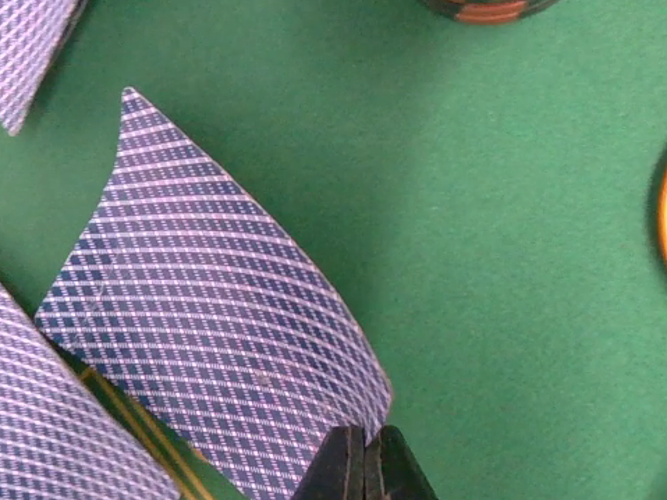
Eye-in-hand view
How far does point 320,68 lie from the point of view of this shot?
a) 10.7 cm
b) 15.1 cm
a) 10.7 cm
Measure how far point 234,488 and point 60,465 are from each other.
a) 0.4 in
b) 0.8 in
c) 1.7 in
c) 1.7 in
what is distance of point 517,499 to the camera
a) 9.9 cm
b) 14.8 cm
a) 9.9 cm
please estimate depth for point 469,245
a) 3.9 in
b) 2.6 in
a) 3.9 in
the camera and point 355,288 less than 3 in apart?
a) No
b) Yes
a) No
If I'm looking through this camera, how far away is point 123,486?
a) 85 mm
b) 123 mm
b) 123 mm
